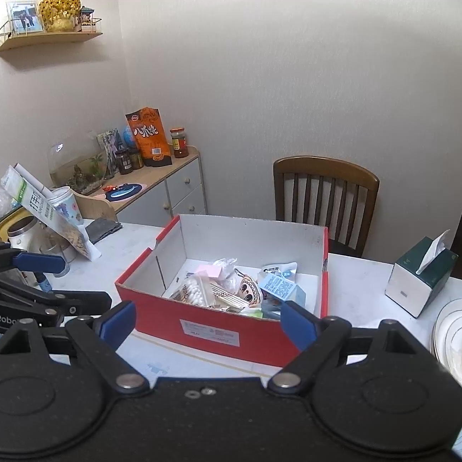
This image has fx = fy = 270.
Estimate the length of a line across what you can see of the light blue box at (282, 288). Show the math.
True span ≈ 7.5 cm
Endpoints: (262, 280), (305, 299)
Span in pixels = sqrt((305 - 262)^2 + (299 - 280)^2) = 47 px
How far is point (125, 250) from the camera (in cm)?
63.1
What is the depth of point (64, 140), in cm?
81.8
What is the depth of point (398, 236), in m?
1.00
